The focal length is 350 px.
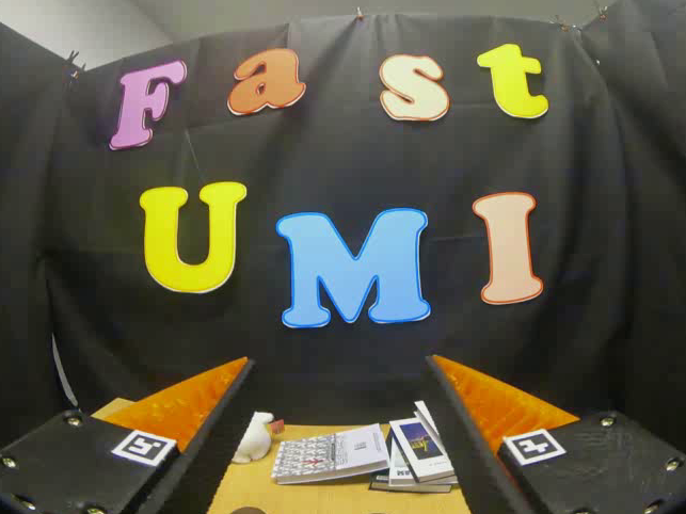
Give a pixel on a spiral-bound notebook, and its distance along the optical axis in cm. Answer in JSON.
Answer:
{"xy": [332, 453], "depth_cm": 61.6}

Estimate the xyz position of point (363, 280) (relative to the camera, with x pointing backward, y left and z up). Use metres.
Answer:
(-0.777, -0.045, -0.062)

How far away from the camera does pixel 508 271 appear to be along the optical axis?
750 millimetres

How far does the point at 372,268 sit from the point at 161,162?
26.07 inches

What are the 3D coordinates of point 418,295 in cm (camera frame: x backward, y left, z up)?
(-76.8, -16.9, -10.2)

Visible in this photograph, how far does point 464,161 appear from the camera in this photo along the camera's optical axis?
753mm

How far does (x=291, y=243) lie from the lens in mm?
793

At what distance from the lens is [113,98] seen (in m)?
0.88

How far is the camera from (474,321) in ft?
2.50

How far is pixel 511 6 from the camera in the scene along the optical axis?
1.66 meters

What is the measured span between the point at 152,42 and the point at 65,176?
1.99 meters

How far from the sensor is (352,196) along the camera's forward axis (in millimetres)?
780

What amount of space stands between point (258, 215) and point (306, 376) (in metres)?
0.46

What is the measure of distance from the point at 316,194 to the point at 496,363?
0.64 meters

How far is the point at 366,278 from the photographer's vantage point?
2.547ft
